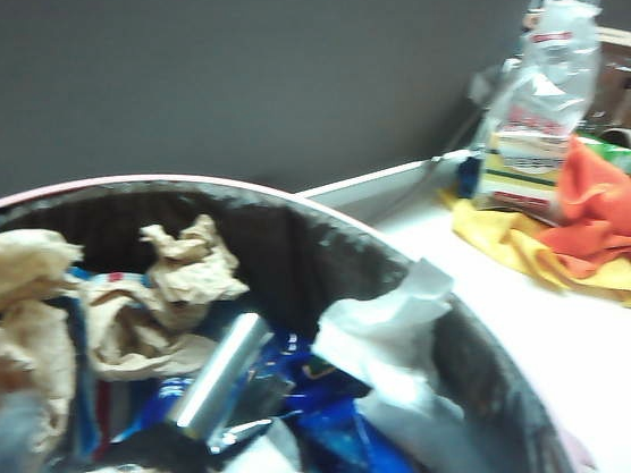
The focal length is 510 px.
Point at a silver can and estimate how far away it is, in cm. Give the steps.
Position in the image: (223, 373)
Opposite edges: (185, 430), (261, 318)
Span in the image = sqrt((261 - 185)**2 + (430 - 318)**2) = 135 px
Physical span ~ 4.4 cm
Depth = focal length * physical span / span in the image = 510 * 4.4 / 135 = 16.6 cm
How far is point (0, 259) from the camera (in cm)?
16.3
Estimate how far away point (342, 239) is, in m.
0.25
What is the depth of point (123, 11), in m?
0.42
